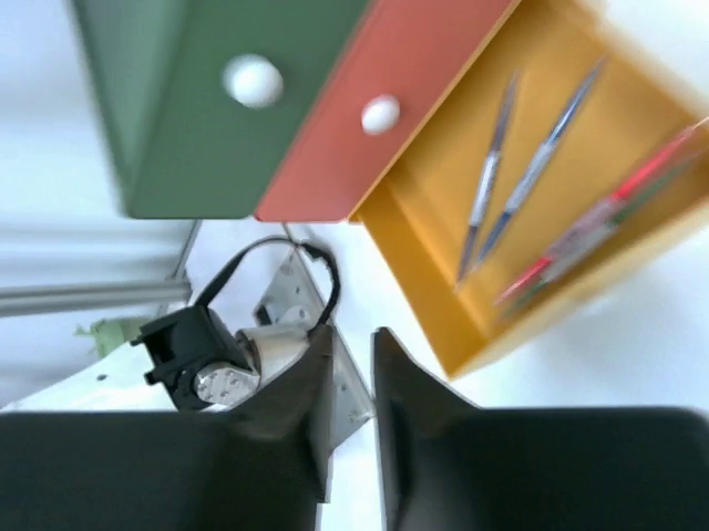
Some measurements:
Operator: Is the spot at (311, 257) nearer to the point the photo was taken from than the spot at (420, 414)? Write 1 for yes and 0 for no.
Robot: 0
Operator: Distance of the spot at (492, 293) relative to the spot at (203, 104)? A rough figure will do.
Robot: ~221 millimeters.
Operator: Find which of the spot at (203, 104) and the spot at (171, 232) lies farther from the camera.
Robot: The spot at (171, 232).
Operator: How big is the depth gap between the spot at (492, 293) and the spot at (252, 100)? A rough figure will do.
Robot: ~125 millimeters.
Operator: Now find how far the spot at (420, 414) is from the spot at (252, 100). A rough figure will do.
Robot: ~157 millimeters.
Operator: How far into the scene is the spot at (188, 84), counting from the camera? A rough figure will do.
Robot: ~175 millimeters.
